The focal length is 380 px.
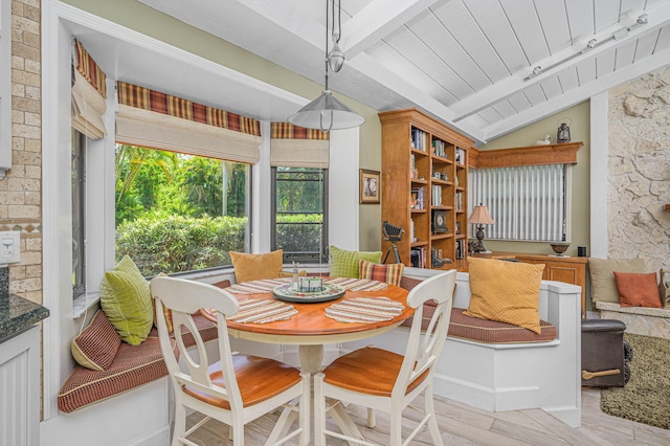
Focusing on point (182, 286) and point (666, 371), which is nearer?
point (182, 286)

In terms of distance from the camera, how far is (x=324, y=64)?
288cm

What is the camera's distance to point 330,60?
6.72ft

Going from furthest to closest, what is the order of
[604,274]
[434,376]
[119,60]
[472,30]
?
[604,274] > [472,30] > [434,376] > [119,60]

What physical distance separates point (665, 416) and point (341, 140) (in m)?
3.14

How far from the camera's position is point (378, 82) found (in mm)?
3131

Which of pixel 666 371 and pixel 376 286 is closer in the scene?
pixel 376 286

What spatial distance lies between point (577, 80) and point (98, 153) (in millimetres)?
5283

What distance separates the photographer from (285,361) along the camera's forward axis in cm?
307

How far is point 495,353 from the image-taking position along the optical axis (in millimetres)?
2453

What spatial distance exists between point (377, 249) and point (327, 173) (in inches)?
36.5

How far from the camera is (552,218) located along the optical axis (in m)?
5.31

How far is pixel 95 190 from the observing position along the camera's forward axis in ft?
8.02

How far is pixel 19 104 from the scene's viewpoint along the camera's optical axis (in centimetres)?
154

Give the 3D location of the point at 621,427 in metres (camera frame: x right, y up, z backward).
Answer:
(1.77, -1.27, -2.35)

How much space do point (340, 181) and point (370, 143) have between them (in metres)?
0.50

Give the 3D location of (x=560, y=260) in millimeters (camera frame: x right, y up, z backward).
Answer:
(2919, -481, -4918)

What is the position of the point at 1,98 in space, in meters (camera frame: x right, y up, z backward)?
(-1.25, 0.47, -1.43)

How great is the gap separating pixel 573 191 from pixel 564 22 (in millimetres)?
2610

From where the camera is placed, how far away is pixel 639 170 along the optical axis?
186 inches

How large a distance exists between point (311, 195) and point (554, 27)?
2628mm

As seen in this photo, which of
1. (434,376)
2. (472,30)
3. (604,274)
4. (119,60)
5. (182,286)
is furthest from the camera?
(604,274)
